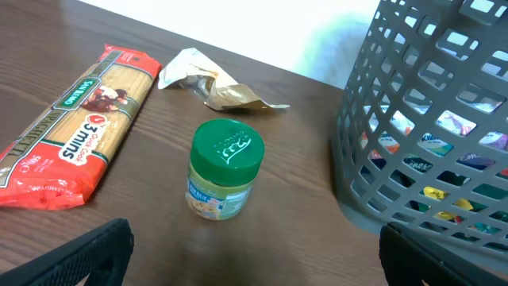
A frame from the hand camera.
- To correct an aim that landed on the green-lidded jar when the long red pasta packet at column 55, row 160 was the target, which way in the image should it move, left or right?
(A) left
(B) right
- A
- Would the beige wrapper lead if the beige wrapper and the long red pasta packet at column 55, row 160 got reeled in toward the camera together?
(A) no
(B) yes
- A
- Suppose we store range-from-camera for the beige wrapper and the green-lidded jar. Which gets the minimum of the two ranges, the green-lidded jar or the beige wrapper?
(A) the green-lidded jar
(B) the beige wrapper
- A
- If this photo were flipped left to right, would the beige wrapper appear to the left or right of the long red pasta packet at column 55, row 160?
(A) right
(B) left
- B
